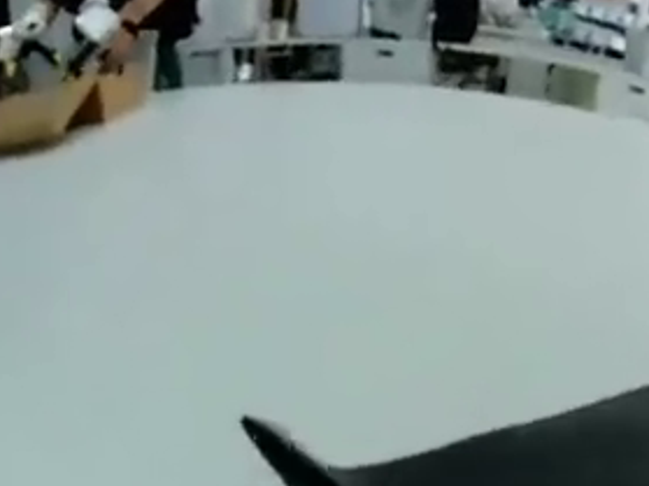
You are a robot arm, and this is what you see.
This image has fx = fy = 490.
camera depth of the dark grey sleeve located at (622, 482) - 6 inches
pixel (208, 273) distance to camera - 14 inches
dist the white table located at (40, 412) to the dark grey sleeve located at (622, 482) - 12 inches
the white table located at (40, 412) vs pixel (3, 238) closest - the white table located at (40, 412)
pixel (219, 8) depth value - 90 inches
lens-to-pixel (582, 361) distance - 10 inches
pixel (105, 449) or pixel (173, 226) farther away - pixel (173, 226)
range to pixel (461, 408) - 9 inches
